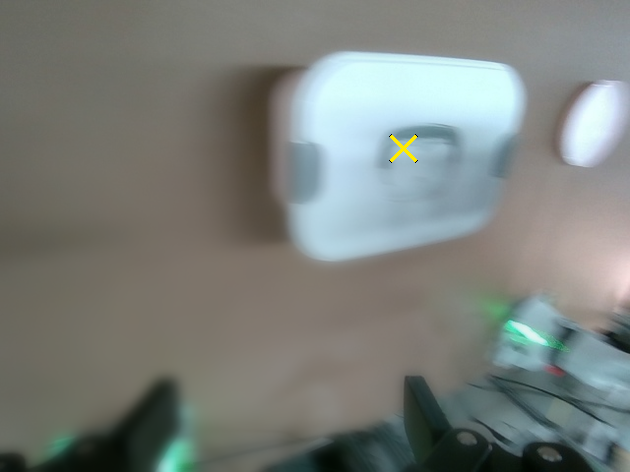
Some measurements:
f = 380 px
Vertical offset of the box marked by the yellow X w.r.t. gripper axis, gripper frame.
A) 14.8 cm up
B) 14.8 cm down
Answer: A
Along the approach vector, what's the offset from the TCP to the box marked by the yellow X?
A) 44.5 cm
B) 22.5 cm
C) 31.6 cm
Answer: C
